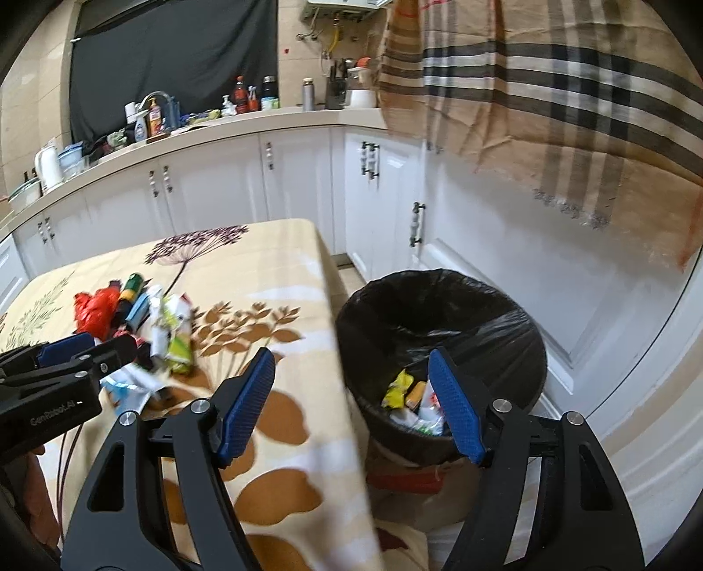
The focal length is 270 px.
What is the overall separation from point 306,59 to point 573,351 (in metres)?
1.754

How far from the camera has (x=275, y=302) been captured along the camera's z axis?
0.794ft

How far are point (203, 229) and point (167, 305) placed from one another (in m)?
0.993

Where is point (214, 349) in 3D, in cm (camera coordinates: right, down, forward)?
(-11.3, 5.4, 19.6)

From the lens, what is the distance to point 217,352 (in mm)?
194

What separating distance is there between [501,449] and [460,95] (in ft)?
1.504

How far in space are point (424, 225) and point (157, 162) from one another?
1.032 meters

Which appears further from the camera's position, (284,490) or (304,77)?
(304,77)

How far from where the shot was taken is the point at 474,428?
6.8 cm

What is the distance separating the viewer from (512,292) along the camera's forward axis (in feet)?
1.347

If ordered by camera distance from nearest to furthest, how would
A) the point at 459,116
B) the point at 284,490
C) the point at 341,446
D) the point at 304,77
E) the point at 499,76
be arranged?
the point at 284,490, the point at 341,446, the point at 499,76, the point at 459,116, the point at 304,77

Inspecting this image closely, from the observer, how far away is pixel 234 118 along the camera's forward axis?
4.027ft

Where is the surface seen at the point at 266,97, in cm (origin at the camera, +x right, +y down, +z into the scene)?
(-51.0, -110.1, 127.0)

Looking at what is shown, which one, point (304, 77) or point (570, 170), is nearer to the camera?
point (570, 170)

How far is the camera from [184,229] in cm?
100.4

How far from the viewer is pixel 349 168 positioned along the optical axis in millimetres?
1040

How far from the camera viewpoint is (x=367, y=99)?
106.5cm

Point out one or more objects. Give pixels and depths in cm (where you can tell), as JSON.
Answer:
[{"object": "floor", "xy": [346, 268]}, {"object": "black-lined bin", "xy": [519, 330], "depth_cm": 32.0}]
